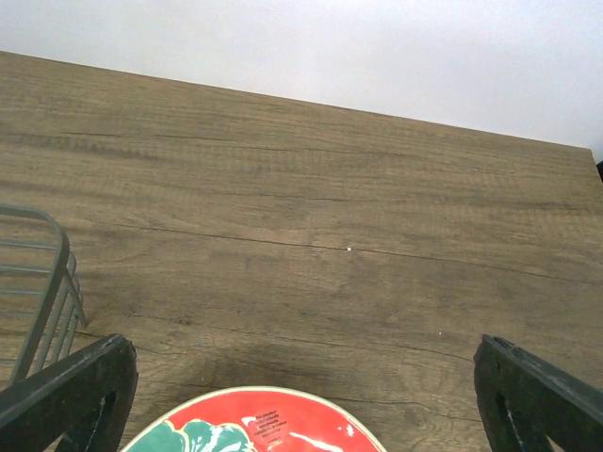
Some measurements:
the point at [110, 343] distance from viewpoint: 8.6 cm
shallower of the point at [172, 363] and the point at [385, 254]: the point at [172, 363]
the point at [385, 254] ↔ the point at [221, 335] distance: 15.9 cm
farther target (the point at [130, 253], the point at [54, 94]): the point at [54, 94]
